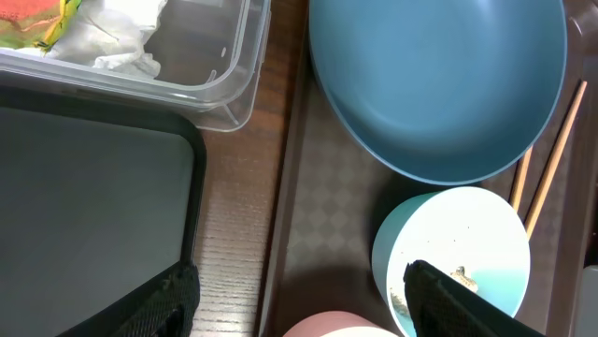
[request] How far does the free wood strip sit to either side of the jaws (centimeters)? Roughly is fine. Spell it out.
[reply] Right: twenty-four centimetres
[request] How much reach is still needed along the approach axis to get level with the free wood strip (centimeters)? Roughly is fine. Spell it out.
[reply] Nineteen centimetres
